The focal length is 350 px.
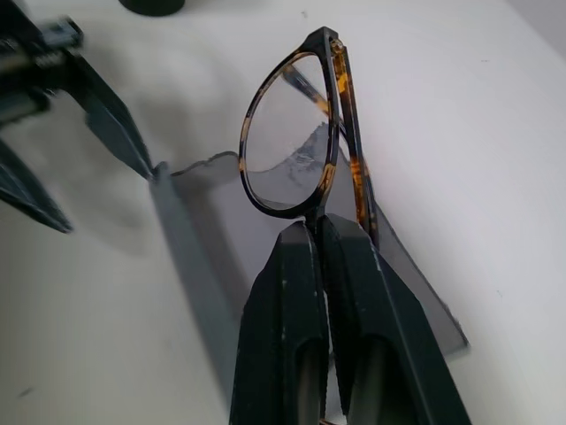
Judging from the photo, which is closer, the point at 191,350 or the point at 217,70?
the point at 191,350

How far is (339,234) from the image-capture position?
80 mm

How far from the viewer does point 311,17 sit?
0.35m

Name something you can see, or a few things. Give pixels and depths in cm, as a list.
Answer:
- bridge (317,217): 9.8 cm

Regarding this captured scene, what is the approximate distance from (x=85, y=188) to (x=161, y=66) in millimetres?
125

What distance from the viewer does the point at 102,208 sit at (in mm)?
207

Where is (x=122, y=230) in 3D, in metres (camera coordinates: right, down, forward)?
(-0.091, 0.011, 0.204)

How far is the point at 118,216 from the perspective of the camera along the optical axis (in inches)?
8.14

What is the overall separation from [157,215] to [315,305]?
0.553 ft

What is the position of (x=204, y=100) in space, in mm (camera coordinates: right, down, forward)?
(-56, -85, 265)

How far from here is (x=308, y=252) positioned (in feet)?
0.25

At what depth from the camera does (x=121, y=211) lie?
0.684ft

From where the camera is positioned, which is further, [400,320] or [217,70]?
[217,70]

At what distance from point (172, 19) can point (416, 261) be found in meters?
0.29

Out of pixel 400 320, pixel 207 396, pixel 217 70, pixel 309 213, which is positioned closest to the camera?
pixel 400 320

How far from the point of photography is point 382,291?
0.216 ft

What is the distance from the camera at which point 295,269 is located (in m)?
0.07

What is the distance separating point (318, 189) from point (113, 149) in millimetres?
127
